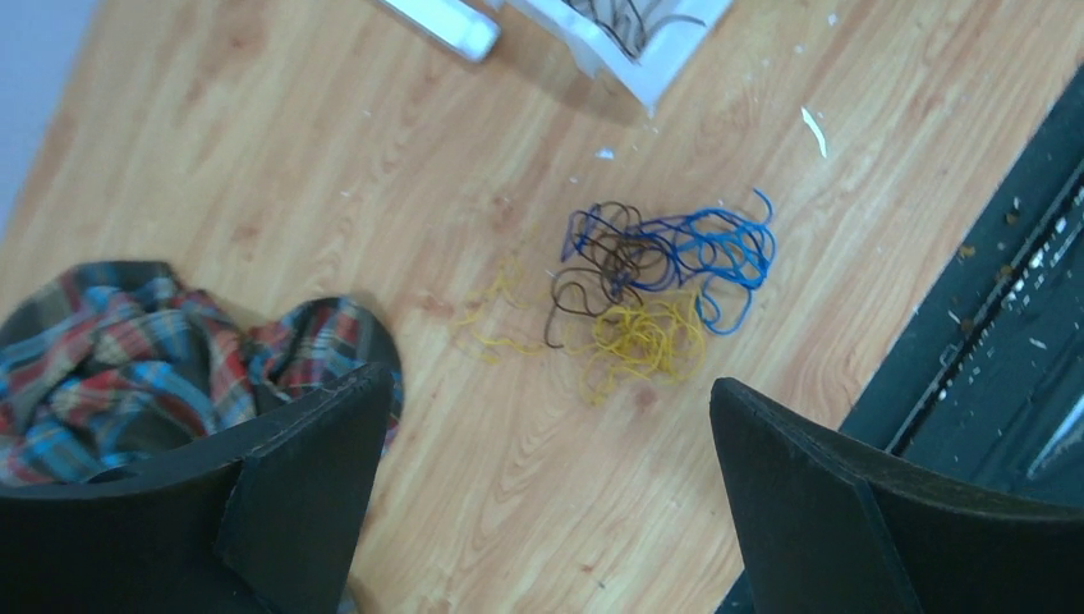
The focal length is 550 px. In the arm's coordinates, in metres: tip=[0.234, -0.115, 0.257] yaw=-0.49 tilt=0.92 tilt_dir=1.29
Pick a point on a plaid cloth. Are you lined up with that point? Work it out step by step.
Plaid cloth: pixel (133, 370)
Going straight down, the gripper lands at: (644, 346)
Error right in the picture ≈ -0.362 m
Error up in the picture ≈ -0.025 m
Picture right, in the arm's axes = (cos(yaw), sin(yaw)) = (cos(-0.49), sin(-0.49)) = (0.882, -0.471)
Picture up, in the arm's axes = (-sin(yaw), cos(yaw)) = (0.471, 0.882)
Move = error right × picture right + error up × picture up = -0.362 × (0.882, -0.471) + (-0.025) × (0.471, 0.882) = (-0.331, 0.148) m
New position = tip + move = (0.234, -0.115) + (-0.331, 0.148) = (-0.097, 0.033) m
Distance to move = √((-0.331)² + 0.148²) = 0.363 m
Lined up (within 0.02 m)? 0.363 ≥ 0.02, so no
